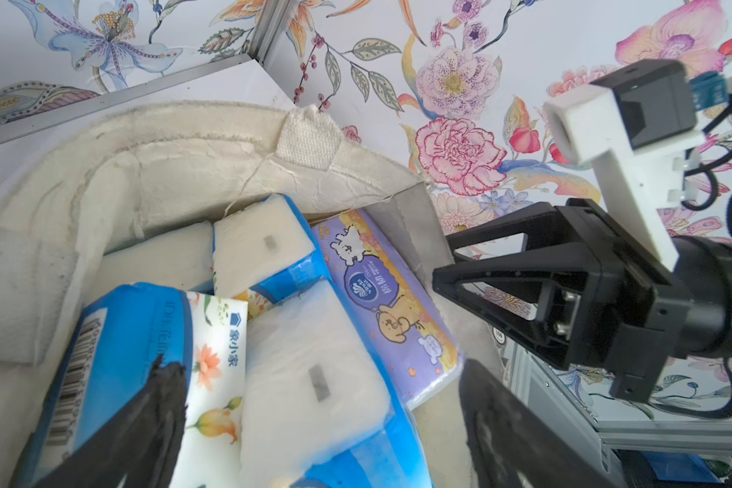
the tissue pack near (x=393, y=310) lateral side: right
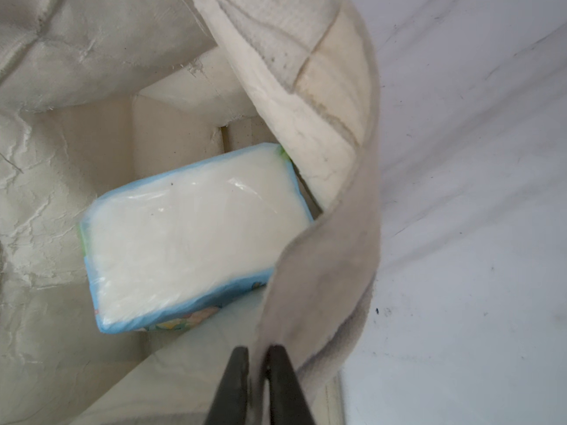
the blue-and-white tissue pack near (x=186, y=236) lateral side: left
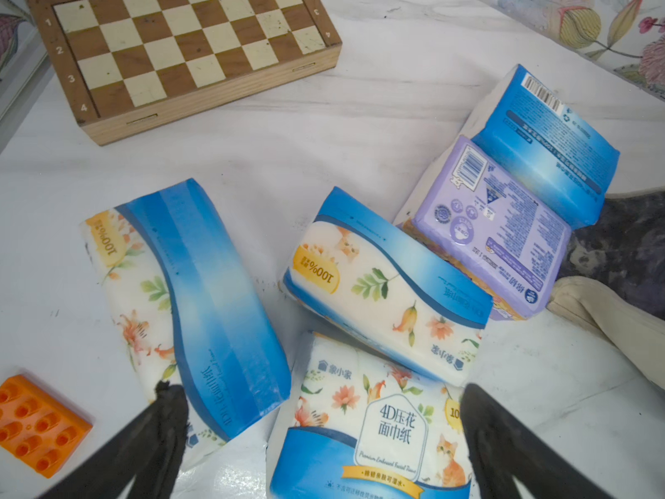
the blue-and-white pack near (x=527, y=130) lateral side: right
